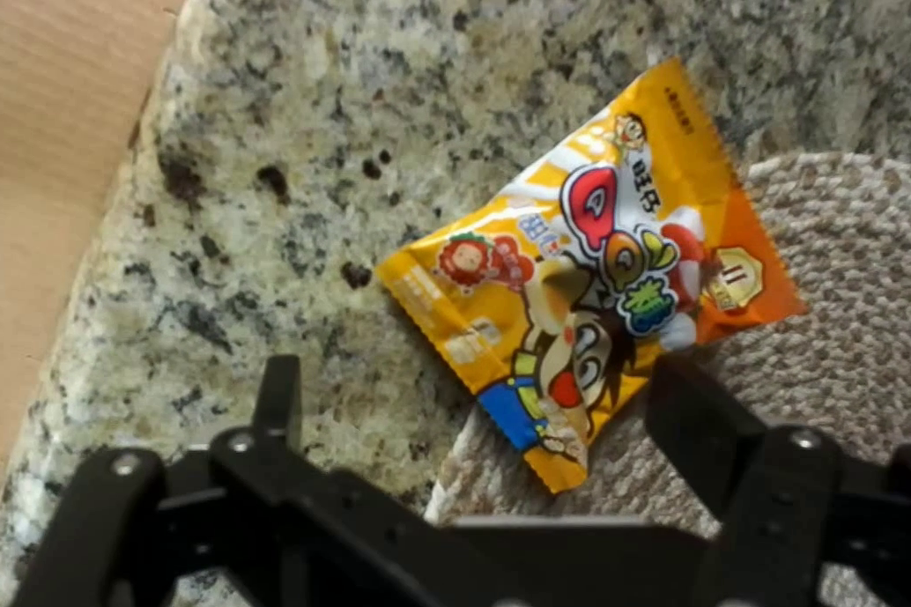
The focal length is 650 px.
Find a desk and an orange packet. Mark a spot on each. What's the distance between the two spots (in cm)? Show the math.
Desk: pixel (215, 291), depth ≈ 17.3 cm
Orange packet: pixel (585, 273), depth ≈ 18.7 cm
Offset across the image ≈ 10.4 cm
Depth offset = 18.7 - 17.3 = 1.4 cm
Total distance = √(offset across the image² + depth offset²) = √(10.4² + 1.4²) = 10.5 cm
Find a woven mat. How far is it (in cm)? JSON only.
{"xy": [849, 291], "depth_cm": 26.1}
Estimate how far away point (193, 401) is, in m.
0.176
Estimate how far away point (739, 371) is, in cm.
24.6
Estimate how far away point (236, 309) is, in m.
0.176
